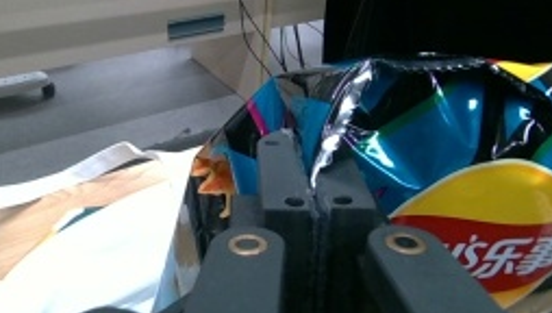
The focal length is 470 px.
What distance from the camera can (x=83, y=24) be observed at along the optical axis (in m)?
1.344

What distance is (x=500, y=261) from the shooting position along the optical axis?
5.07 inches

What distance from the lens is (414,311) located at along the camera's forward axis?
0.197 ft

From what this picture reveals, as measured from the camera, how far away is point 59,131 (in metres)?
1.629

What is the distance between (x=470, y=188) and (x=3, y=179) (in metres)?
1.555

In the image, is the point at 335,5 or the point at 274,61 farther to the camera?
the point at 274,61

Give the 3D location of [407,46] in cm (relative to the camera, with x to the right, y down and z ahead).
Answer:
(43.5, -36.7, 158.7)

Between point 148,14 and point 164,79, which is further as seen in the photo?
point 164,79

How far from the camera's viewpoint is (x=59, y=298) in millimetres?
345

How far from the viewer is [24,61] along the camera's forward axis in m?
1.303

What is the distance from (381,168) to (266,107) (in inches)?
1.66

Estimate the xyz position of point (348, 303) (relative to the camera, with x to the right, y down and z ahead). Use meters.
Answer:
(0.013, 0.026, 0.085)

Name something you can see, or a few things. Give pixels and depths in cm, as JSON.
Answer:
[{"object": "crisp bag", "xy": [492, 164], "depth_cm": 11.7}, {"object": "tote bag", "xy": [81, 261], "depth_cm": 36.6}]

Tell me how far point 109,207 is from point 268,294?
0.349 meters

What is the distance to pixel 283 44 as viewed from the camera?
1.948 meters

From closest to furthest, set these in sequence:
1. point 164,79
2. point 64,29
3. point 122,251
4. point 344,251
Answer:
point 344,251 < point 122,251 < point 64,29 < point 164,79

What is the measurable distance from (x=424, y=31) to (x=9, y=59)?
125.0cm

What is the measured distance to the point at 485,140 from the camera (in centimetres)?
11.7
